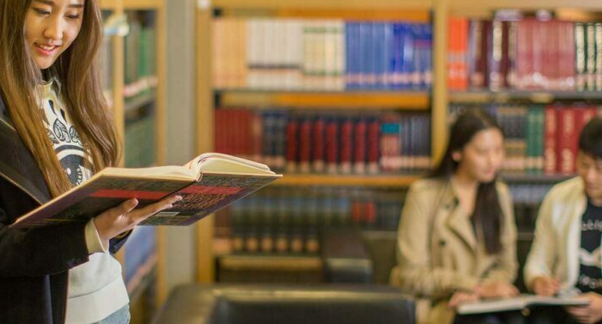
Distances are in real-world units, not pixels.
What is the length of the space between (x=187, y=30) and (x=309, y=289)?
1.53 metres

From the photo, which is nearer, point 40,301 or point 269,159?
point 40,301

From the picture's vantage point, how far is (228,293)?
2.85m

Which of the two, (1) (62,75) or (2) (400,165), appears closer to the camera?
(1) (62,75)

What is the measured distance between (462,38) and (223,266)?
1445 mm

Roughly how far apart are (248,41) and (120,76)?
3.62 ft

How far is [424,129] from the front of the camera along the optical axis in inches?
161

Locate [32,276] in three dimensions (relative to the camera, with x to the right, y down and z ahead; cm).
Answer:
(-43, 18, 151)

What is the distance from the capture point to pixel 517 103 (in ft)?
13.4

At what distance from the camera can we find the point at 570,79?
404 cm

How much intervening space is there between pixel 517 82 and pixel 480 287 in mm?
1091

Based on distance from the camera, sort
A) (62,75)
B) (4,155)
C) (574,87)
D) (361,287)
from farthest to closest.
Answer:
(574,87)
(361,287)
(62,75)
(4,155)

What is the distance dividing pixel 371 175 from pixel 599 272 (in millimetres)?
1112

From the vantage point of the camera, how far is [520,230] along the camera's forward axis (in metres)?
4.09

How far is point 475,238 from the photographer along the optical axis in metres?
3.53

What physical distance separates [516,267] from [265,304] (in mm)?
1218

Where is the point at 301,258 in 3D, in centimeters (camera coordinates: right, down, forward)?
(0, 43, 420)

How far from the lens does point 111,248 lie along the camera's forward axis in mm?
1809

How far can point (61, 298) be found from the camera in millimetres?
1602

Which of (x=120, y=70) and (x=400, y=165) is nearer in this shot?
(x=120, y=70)

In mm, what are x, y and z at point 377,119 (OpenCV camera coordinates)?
(333, -187, 4132)

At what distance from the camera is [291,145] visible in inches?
164

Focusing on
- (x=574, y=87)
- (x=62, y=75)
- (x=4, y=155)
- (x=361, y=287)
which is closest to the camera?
(x=4, y=155)
